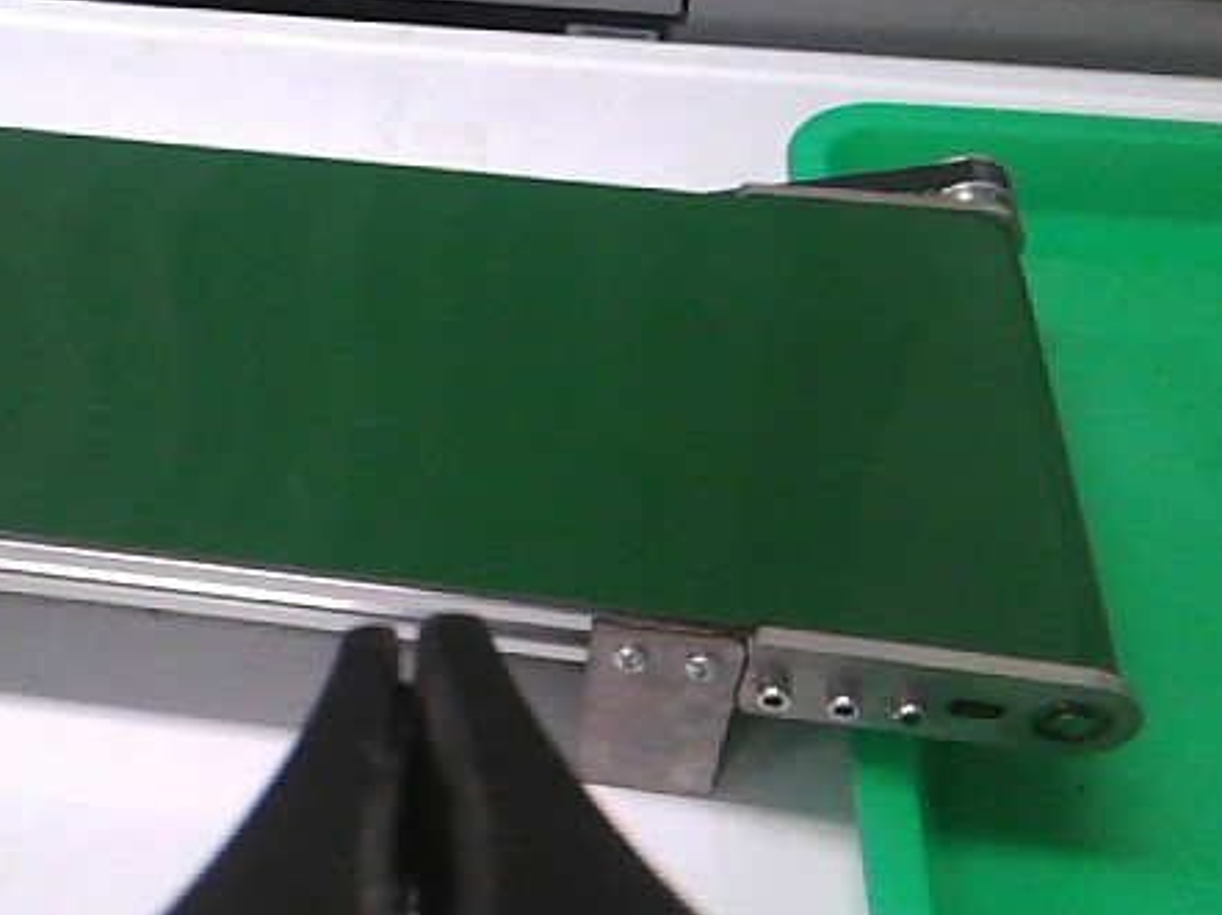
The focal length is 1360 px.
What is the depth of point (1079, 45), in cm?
55.4
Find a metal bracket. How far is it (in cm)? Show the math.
Position in the image: (664, 709)
Opposite edges: (585, 698), (730, 716)
Span in the image = √((730 − 585)² + (716 − 698)²) = 146 px
True span ≈ 3.3 cm
Depth = focal length × true span / span in the image = 1360 × 3.3 / 146 = 30.7 cm
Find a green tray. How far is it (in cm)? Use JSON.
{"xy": [1140, 827], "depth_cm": 32.9}
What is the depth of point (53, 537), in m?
0.308
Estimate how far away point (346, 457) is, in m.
0.325
